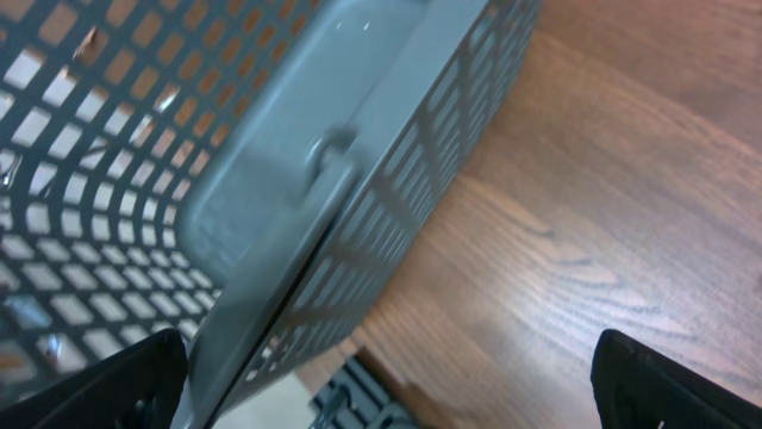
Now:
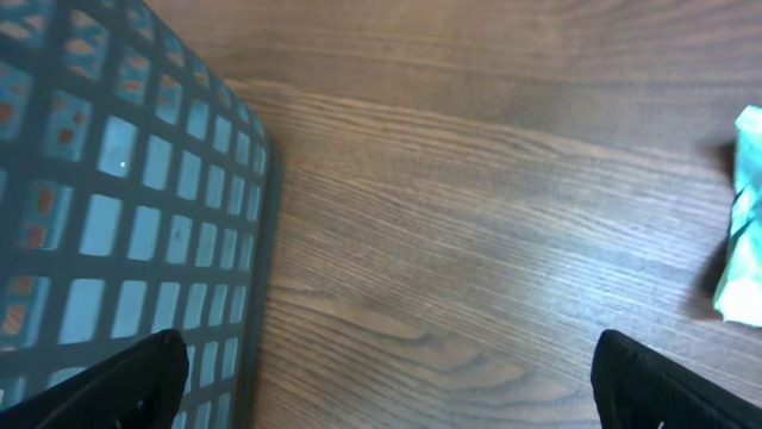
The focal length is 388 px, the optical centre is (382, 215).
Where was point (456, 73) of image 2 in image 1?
[652, 50]
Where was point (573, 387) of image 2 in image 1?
[652, 304]
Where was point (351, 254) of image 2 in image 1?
[510, 154]
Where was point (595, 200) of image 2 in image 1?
[728, 184]
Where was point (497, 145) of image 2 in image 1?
[663, 117]
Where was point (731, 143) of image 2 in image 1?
out of view
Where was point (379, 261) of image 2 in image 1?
[531, 167]
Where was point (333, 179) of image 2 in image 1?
[515, 93]
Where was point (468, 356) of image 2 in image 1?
[578, 257]
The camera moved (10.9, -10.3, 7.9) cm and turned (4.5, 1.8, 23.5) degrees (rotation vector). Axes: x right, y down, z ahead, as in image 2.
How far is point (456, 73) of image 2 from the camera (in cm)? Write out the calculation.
Same point in image 1: (652, 50)
Lens distortion: small
Corrected for the turn = (652, 50) rotated by (-4.5, -1.8, -23.5) degrees = (548, 2)
Disparity in x = 548 − 456 = 92 px
Pixels from centre = 548 − 382 = 166 px
Depth = (focal length × move right − pixels from centre × move ahead) / disparity = (388 × 10.9 − 166 × 7.9) / 92 = (4229.2 − 1311.4) / 92 = 2917.8 / 92 = 31.7 cm
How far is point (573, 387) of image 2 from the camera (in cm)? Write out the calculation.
Same point in image 1: (652, 304)
Lens distortion: small
Corrected for the turn = (652, 304) rotated by (-4.5, -1.8, -23.5) degrees = (656, 221)
Disparity in y = 221 − 387 = -166 px
Pixels from centre = 221 − 215 = 6 px
Depth = (focal length × move down − pixels from centre × move ahead) / disparity = (388 × (-10.3) − 6 × 7.9) / (-166) = (-3996.4 − 47.4) / (-166) = -4043.8 / (-166) = 24.4 cm
